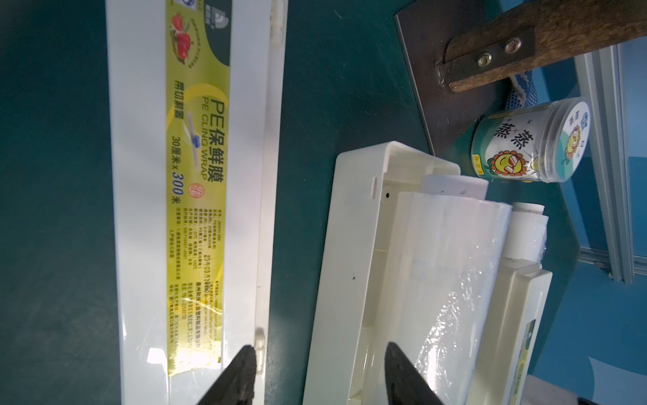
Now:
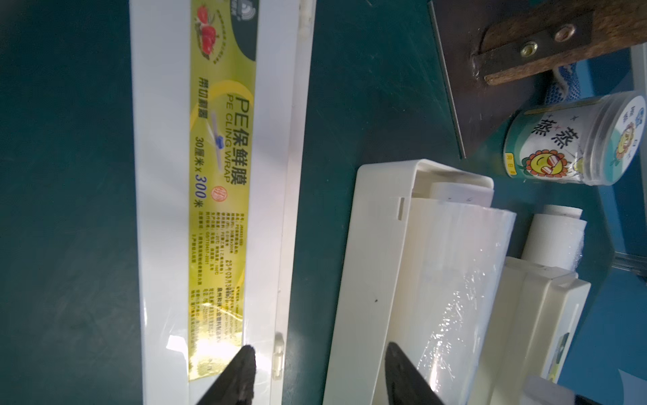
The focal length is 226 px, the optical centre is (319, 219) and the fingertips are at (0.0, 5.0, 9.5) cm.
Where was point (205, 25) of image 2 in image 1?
[179, 32]
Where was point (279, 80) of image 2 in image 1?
[253, 84]
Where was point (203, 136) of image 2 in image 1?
[179, 135]
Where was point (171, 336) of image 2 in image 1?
[149, 332]
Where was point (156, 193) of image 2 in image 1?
[134, 189]
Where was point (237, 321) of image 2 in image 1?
[217, 315]
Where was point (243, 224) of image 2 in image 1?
[221, 220]
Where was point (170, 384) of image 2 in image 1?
[148, 382]
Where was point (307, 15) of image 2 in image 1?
[279, 24]
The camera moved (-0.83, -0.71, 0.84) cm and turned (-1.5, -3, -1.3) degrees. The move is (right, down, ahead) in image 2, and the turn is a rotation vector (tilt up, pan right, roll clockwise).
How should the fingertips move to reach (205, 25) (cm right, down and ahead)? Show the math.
In image 1: (179, 32)
Lens distortion: small
With the camera's turn undone = (179, 32) rotated by (1.5, 3, 1.3) degrees = (196, 25)
Disparity in x = 196 - 205 = -9 px, too small to triangulate
Depth by eye: about 10.6 cm
Right of the camera: about -5.4 cm
Down from the camera: about -8.5 cm
From the fingertips = (right, down, depth) - fingertips = (-5.4, -8.5, 10.6) - (0.0, 5.0, 9.5) = (-5.4, -13.5, 1.1) cm
Would the fingertips close on that exact spot? no
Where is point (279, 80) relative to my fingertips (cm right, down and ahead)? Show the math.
In image 1: (253, 84)
Lens distortion: small
With the camera's turn undone = (253, 84) rotated by (1.5, 3, 1.3) degrees = (268, 76)
Disparity in x = 268 - 279 = -11 px
Pixels from centre = 268 - 319 = -51 px
Depth = (focal length * move right - pixels from centre * move ahead) / disparity = (226 * (-0.83) - (-51) * 0.84) / (-11) = (-187.58 - (-42.84)) / (-11) = -144.74 / (-11) = 13.2 cm
Right of the camera: about -2.3 cm
Down from the camera: about -7.6 cm
From the fingertips = (right, down, depth) - fingertips = (-2.3, -7.6, 13.2) - (0.0, 5.0, 9.5) = (-2.3, -12.6, 3.7) cm
Would the fingertips close on that exact spot? no
